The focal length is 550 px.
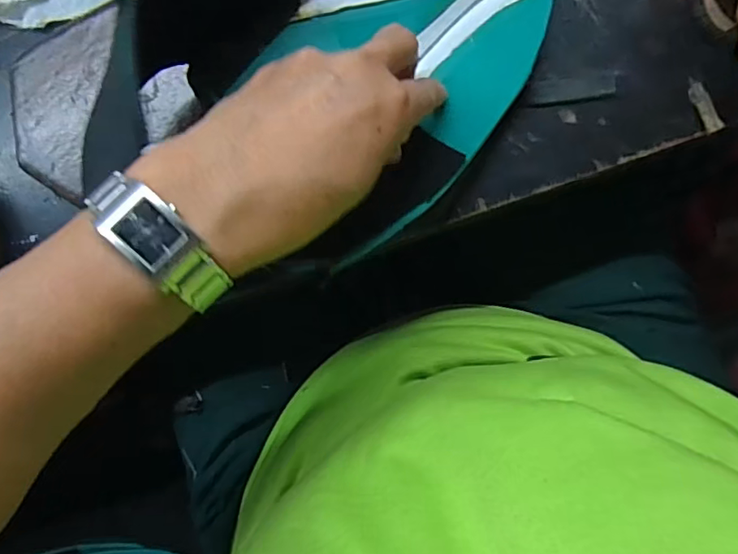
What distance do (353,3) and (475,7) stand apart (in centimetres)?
6.5

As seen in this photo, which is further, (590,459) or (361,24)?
(361,24)

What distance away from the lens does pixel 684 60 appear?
1.053ft

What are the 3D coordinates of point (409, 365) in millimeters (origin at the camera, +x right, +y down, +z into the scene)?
(21, 51, 337)

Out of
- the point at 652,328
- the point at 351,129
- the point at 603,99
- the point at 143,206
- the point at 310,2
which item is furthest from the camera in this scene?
the point at 652,328

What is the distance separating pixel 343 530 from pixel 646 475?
0.113 metres

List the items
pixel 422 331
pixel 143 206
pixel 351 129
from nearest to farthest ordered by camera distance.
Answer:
1. pixel 143 206
2. pixel 351 129
3. pixel 422 331

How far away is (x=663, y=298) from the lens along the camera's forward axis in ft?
1.360

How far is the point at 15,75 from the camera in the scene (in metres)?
0.295

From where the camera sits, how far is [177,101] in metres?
0.298

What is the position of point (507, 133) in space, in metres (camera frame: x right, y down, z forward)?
(0.077, -0.084, 0.323)

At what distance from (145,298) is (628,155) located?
0.885 feet

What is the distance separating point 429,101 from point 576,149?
0.111 meters

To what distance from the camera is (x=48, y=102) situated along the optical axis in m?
0.292

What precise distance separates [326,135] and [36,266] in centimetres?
11.0

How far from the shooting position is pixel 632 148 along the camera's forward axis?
1.050 ft

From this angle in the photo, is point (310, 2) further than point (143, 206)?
Yes

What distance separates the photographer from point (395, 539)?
0.727ft

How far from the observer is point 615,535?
0.191m

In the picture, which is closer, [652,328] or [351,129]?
[351,129]

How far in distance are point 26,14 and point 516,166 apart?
31.4cm

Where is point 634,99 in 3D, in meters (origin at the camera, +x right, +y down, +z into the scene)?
(0.143, -0.100, 0.320)

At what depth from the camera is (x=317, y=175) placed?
0.645 feet
